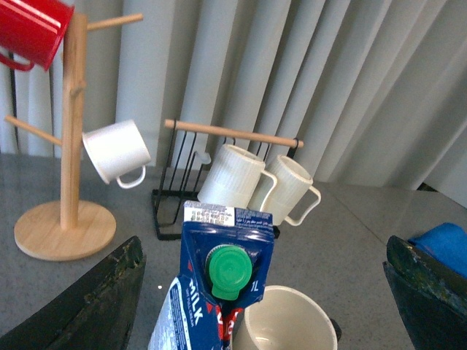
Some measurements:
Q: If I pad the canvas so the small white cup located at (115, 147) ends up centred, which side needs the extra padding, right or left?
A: left
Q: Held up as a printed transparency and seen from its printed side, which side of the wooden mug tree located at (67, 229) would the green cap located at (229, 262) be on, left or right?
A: right
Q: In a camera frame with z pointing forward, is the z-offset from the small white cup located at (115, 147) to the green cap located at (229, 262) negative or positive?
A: negative
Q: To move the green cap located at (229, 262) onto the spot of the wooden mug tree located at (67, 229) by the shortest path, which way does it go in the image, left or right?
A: left
